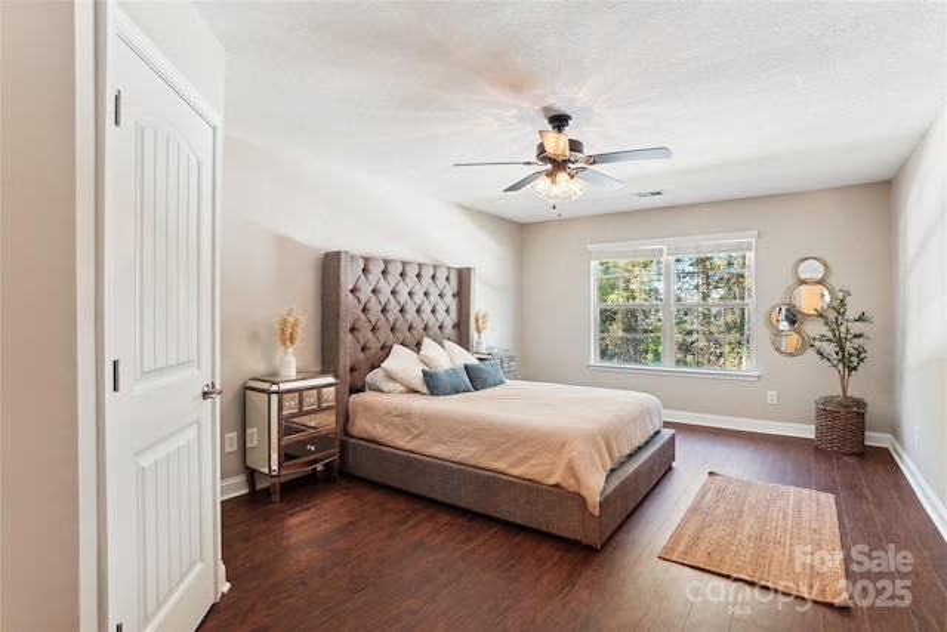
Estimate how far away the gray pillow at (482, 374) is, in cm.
433.6
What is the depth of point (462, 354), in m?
4.66
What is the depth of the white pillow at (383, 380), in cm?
399.8
